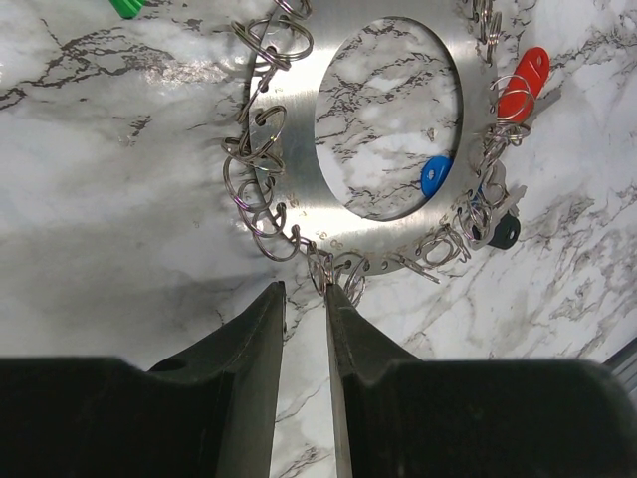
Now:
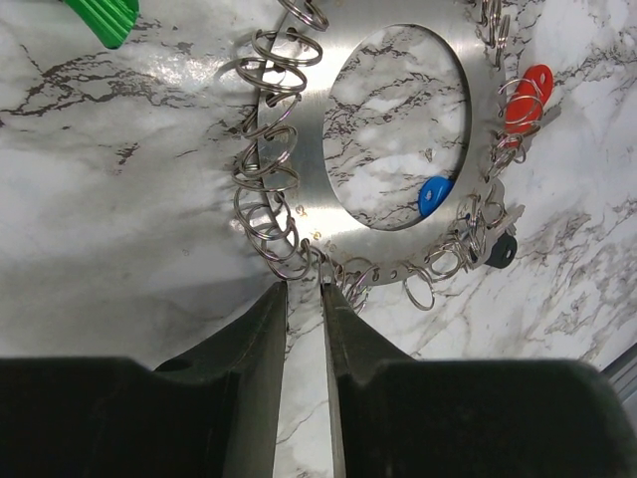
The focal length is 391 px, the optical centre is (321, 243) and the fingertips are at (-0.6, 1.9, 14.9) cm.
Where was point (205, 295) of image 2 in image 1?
[214, 268]
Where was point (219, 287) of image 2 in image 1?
[227, 260]
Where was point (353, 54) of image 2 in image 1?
[354, 34]
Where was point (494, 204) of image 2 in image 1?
[495, 185]
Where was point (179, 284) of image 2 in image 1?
[190, 255]
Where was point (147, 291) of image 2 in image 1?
[159, 261]
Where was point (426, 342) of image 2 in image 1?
[431, 321]
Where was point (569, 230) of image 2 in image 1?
[573, 214]
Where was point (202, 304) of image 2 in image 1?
[211, 276]
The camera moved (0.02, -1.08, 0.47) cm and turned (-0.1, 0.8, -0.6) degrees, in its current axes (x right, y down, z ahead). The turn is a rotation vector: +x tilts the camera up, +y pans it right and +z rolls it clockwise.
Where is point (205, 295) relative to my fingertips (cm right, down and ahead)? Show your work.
Same point in image 1: (214, 268)
Lens distortion: small
Corrected for the turn = (214, 268) rotated by (0.1, -0.8, 0.6) degrees = (208, 266)
Parallax in y = 266 − 295 = -29 px
Pixels from centre = 266 − 243 = 23 px
Depth = (focal length × move down − pixels from centre × move ahead) / parallax = (391 × (-1.08) − 23 × 0.47) / (-29) = (-422.28 − 10.81) / (-29) = -433.09 / (-29) = 14.9 cm
Right of the camera = (x − centre x) × depth / focal length = (205 − 321) × 14.9 / 391 = -4.4 cm
Down from the camera = (y − centre y) × depth / focal length = (295 − 243) × 14.9 / 391 = 2.0 cm
Offset = (right, down, depth) − fingertips = (-4.4, 2.0, 14.9) − (-0.6, 1.9, 14.9) = (-3.8, 0.1, 0.0) cm
Between the fingers? maybe
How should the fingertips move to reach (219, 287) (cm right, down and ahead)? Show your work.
Same point in image 1: (227, 260)
Lens distortion: small
Corrected for the turn = (227, 260) rotated by (0.1, -0.8, 0.6) degrees = (221, 258)
Parallax in y = 258 − 287 = -29 px
Pixels from centre = 258 − 243 = 15 px
Depth = (focal length × move down − pixels from centre × move ahead) / parallax = (391 × (-1.08) − 15 × 0.47) / (-29) = (-422.28 − 7.05) / (-29) = -429.33 / (-29) = 14.8 cm
Right of the camera = (x − centre x) × depth / focal length = (219 − 321) × 14.8 / 391 = -3.9 cm
Down from the camera = (y − centre y) × depth / focal length = (287 − 243) × 14.8 / 391 = 1.7 cm
Offset = (right, down, depth) − fingertips = (-3.9, 1.7, 14.8) − (-0.6, 1.9, 14.9) = (-3.3, -0.2, -0.1) cm
Between the fingers? maybe
